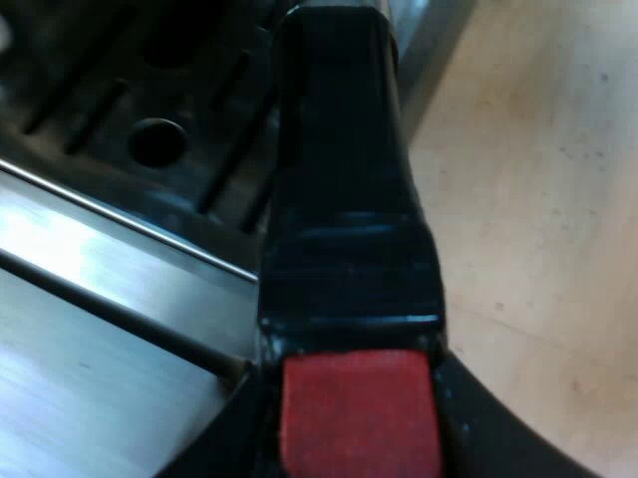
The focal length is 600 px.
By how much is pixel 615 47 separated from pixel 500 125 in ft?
0.281

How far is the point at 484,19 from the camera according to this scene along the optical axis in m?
0.314

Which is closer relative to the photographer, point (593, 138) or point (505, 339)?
point (505, 339)

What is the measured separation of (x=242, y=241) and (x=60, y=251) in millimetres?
55

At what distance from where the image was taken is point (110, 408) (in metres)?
0.169

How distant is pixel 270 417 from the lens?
0.313 feet

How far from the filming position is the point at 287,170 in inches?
3.90

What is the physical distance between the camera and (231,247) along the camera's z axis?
0.615 ft

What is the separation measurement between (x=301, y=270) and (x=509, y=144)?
220 millimetres

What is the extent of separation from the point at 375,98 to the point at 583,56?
0.805 feet

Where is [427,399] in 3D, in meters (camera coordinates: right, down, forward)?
(0.013, 0.019, 0.081)

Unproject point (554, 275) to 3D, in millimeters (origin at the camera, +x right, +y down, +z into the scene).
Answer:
(95, 9, 254)

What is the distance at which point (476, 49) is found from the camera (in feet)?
0.999

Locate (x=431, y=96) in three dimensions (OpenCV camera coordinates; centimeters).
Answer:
(5.0, -7.6, 29.0)

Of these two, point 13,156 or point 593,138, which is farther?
point 593,138

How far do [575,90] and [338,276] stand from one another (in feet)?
0.844

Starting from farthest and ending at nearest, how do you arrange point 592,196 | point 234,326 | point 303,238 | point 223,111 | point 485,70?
1. point 485,70
2. point 592,196
3. point 223,111
4. point 234,326
5. point 303,238

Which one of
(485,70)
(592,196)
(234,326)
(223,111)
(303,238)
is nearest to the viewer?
(303,238)

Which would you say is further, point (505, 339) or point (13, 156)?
point (505, 339)

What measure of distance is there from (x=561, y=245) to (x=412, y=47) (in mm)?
106

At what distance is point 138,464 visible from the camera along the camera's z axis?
0.164 metres

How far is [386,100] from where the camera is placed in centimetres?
10.8

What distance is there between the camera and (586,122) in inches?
11.43
